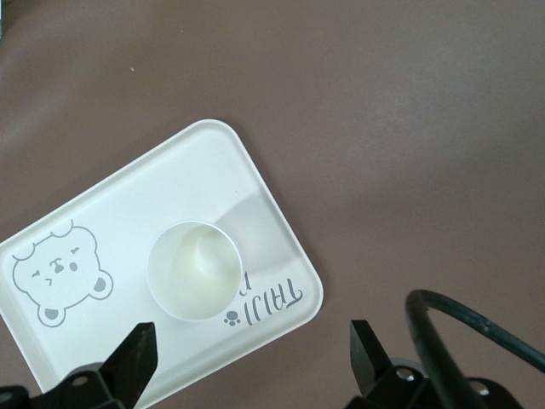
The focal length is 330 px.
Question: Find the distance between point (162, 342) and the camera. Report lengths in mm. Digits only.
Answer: 340

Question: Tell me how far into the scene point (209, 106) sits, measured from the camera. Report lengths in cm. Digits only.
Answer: 33.3

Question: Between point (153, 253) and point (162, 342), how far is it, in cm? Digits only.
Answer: 10.9

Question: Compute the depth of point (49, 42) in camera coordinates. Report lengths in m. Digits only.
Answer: 0.345

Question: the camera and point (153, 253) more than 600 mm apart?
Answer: No.

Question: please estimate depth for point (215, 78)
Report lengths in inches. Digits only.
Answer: 13.1

